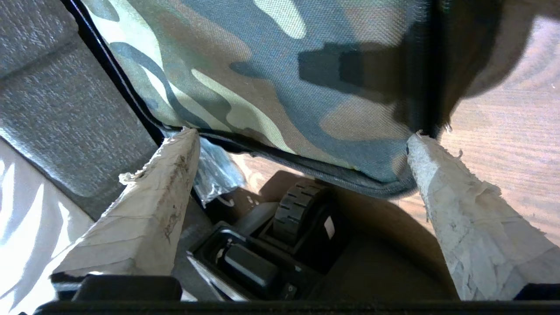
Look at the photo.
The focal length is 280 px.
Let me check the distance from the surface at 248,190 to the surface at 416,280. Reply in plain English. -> distance from the surface at 248,190 to the surface at 416,280 is roughly 49.3 centimeters
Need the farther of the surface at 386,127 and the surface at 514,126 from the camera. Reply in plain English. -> Given the surface at 386,127 and the surface at 514,126, the farther one from the lens is the surface at 514,126.
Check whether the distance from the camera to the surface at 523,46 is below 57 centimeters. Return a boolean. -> True
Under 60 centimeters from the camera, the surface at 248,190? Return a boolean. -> False
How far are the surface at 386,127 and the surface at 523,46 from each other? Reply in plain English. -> The surface at 386,127 and the surface at 523,46 are 18.9 centimeters apart.
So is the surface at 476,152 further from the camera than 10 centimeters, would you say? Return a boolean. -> True
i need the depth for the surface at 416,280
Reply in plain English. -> The depth at the surface at 416,280 is 47.6 centimeters.
